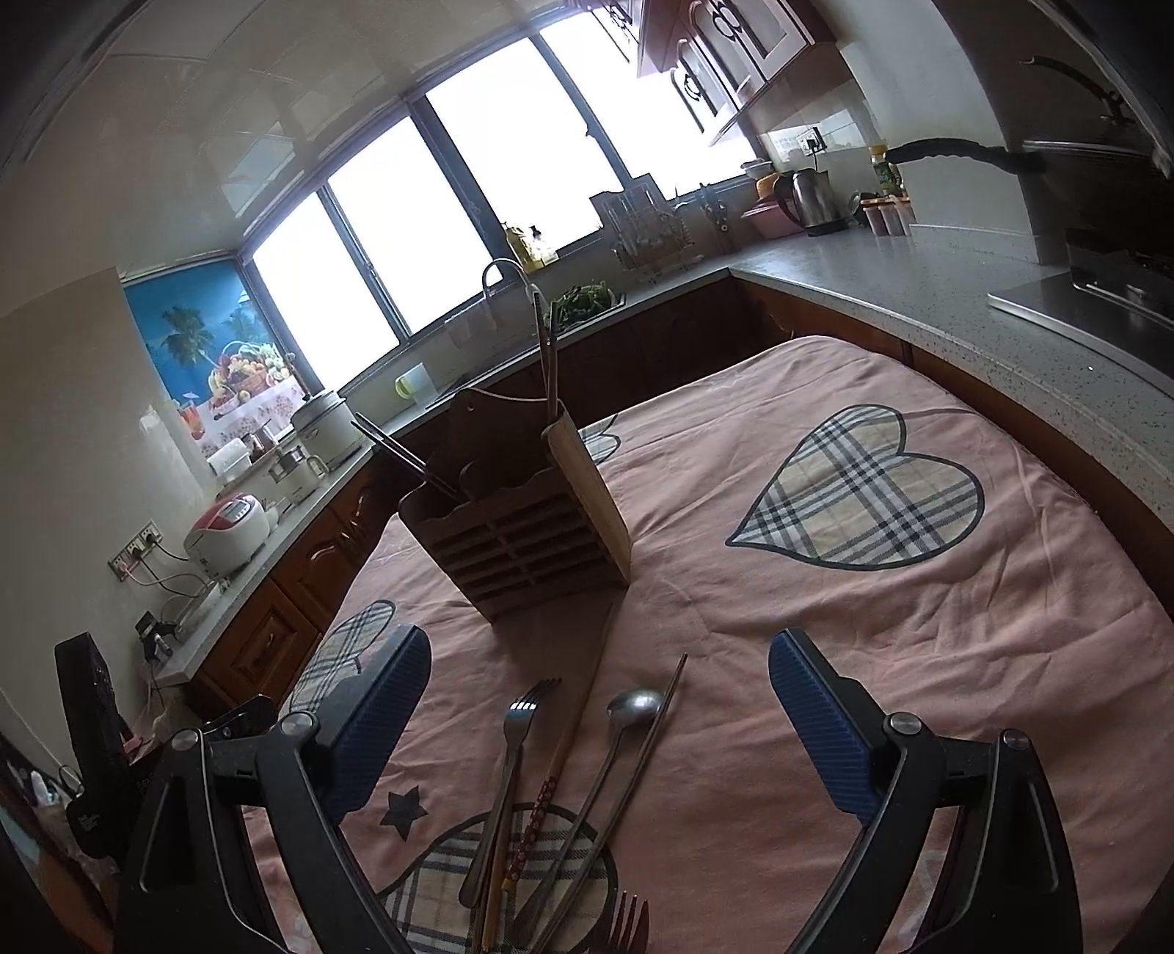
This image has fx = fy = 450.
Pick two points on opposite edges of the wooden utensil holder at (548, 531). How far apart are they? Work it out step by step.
Physical size ≈ 18.1 cm
Edges: (452, 403), (552, 597)
Apparent size = sqrt((552 - 452)^2 + (597 - 403)^2) = 218 px
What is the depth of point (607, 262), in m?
1.66
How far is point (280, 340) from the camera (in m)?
2.00
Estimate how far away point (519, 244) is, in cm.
166.7
